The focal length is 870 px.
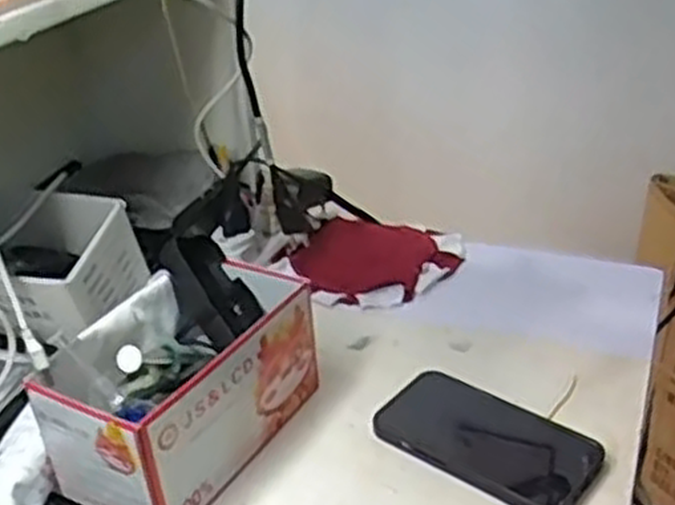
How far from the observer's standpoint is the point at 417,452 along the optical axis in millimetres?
585

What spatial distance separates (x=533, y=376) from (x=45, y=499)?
353 mm

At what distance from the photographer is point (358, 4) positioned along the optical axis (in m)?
1.381

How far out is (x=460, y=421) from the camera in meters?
0.596

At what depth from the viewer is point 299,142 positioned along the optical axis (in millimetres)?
1862

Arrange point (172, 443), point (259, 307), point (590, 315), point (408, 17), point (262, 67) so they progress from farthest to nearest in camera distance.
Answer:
point (262, 67) > point (408, 17) > point (590, 315) > point (259, 307) > point (172, 443)

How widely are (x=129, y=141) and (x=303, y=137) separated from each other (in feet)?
2.960

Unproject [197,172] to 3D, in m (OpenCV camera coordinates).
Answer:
(-0.134, -0.077, 0.854)

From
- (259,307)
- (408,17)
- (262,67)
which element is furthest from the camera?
(262,67)

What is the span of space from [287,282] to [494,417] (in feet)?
0.580

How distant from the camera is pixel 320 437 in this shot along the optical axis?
61.4cm

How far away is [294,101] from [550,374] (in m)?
1.192

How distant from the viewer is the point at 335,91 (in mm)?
1660

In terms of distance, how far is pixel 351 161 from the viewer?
188.9 cm

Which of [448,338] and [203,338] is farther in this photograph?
[448,338]

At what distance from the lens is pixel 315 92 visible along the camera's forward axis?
1.695 metres

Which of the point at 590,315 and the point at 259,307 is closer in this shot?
the point at 259,307

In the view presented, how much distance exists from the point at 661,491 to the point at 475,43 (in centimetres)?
80.9

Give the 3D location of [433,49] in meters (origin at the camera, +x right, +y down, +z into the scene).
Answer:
(0.159, -0.332, 1.429)

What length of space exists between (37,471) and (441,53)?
42.08 inches

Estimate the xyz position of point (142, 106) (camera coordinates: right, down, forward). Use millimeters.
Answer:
(-200, -150, 923)

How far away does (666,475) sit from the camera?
1.407m

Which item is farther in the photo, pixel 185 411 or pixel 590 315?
pixel 590 315
